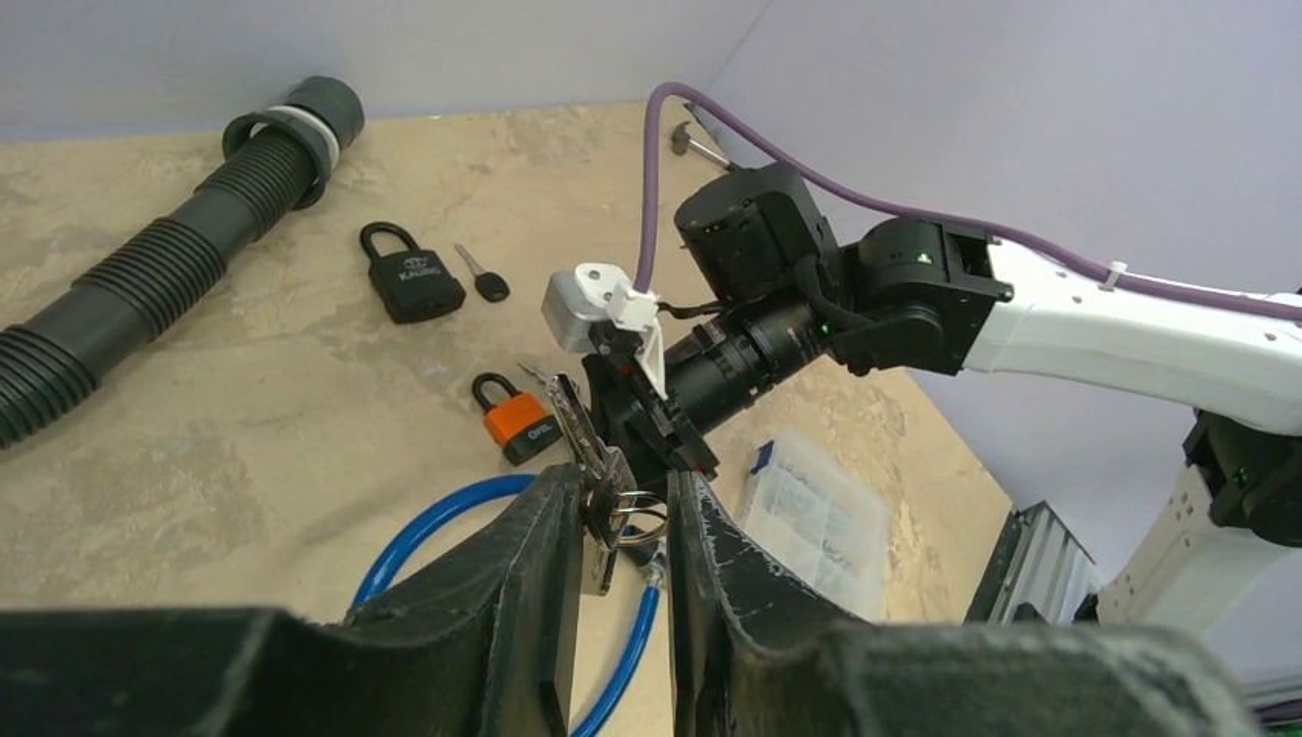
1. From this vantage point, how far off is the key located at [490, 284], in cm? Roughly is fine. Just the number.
55
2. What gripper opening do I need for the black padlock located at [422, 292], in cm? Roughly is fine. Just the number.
5
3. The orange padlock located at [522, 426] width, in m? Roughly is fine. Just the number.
0.04
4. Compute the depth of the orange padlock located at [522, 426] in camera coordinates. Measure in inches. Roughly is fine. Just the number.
19
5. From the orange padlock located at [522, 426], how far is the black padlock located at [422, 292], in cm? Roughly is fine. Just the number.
12
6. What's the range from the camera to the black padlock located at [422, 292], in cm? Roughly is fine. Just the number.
48
